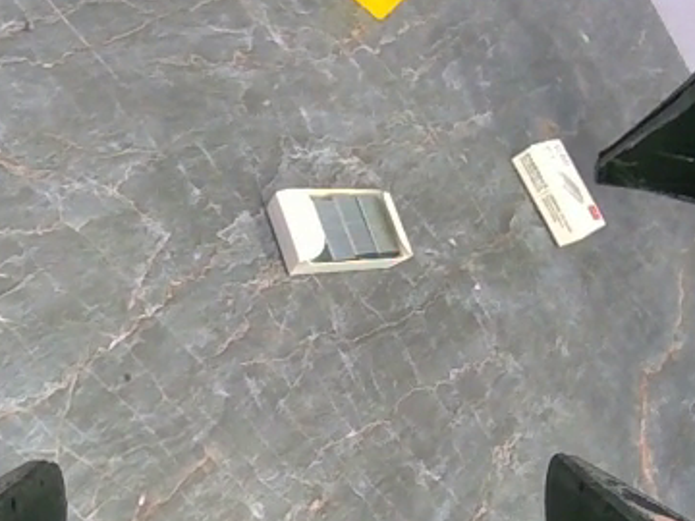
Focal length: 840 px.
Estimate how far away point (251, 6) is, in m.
0.37
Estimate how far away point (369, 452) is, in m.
0.32
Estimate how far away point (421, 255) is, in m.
0.38
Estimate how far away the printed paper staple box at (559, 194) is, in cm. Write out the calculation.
Actual size ~ 5.6 cm
Edge pixels: (533, 146), (584, 238)
Size in pixels = sqrt((584 - 533)**2 + (238 - 146)**2) = 105 px
Distance = focal length * actual size / size in pixels = 840 * 5.6 / 105 = 44.8 cm
